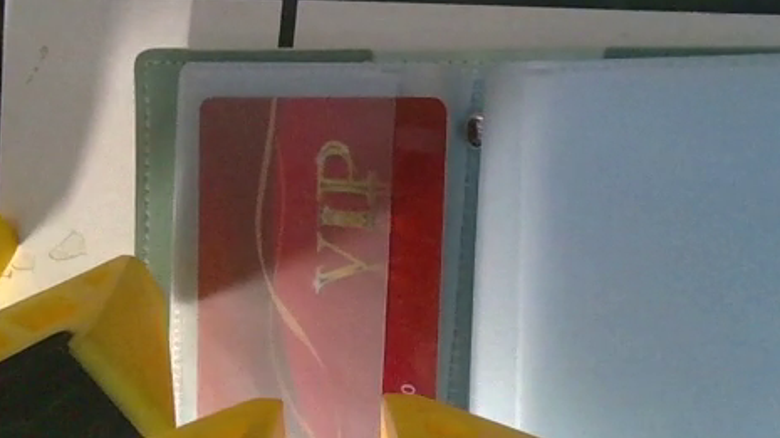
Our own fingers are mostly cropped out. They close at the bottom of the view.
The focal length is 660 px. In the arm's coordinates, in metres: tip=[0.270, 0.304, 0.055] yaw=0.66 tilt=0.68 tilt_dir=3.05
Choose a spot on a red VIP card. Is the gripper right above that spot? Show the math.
Red VIP card: pixel (319, 188)
Going straight down, the gripper lands at: (421, 370)
Gap right in the picture ≈ -0.019 m
Gap up in the picture ≈ 0.033 m
Picture right, in the arm's axes = (cos(yaw), sin(yaw)) = (cos(0.66), sin(0.66)) = (0.790, 0.613)
Picture up, in the arm's axes = (-sin(yaw), cos(yaw)) = (-0.613, 0.790)
Move = gap right × picture right + gap up × picture up = -0.019 × (0.790, 0.613) + 0.033 × (-0.613, 0.790) = (-0.035, 0.014) m
Target = tip + move = (0.270, 0.304) + (-0.035, 0.014) = (0.235, 0.318) m
Distance to move = √((-0.035)² + 0.014²) = 0.038 m
Lined up (within 0.02 m)? 0.038 ≥ 0.02, so no
